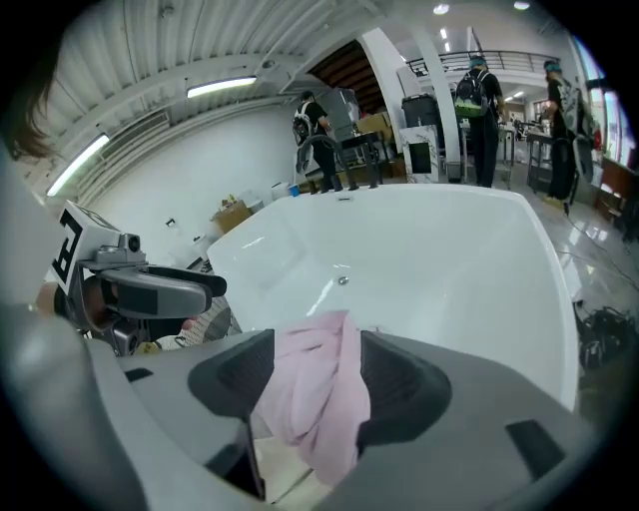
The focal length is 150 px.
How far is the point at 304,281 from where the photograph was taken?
39.39 inches

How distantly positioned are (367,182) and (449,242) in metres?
2.745

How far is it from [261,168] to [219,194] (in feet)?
3.925

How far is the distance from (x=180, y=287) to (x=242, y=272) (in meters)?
0.996

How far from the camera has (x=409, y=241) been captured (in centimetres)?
58.1

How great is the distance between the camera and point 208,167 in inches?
98.03

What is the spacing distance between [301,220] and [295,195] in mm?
186

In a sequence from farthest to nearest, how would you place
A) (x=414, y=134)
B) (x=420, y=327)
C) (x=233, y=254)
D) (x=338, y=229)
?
(x=414, y=134) → (x=233, y=254) → (x=338, y=229) → (x=420, y=327)

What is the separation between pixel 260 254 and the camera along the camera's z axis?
111.4 cm

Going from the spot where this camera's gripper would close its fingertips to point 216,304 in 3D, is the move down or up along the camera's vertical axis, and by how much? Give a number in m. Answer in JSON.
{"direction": "down", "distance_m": 0.232}

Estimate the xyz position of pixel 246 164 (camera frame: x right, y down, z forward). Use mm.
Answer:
(-1641, -2216, 2993)

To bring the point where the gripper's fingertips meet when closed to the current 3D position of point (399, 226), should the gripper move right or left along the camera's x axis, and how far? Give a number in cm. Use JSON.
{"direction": "right", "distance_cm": 36.4}

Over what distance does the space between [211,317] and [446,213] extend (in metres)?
1.289

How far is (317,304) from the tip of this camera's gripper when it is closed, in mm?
752

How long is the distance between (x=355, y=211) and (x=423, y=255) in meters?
0.373

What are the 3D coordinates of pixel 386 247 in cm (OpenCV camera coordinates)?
(33.8, -5.5, 67.7)

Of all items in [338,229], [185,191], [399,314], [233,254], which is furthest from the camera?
[185,191]

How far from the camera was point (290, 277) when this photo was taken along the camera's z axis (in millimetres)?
1086

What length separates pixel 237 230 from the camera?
1.044 metres

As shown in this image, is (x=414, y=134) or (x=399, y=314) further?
(x=414, y=134)

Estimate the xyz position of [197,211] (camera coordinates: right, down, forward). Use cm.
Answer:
(-250.3, -100.3, 259.9)

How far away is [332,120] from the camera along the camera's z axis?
2489 mm

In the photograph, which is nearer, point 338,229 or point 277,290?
point 338,229

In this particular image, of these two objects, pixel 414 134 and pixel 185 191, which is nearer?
pixel 414 134

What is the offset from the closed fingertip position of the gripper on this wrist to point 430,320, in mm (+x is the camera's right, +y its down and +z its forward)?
(479, 204, 398)

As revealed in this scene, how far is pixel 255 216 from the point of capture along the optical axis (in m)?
1.121

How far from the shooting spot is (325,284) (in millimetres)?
919
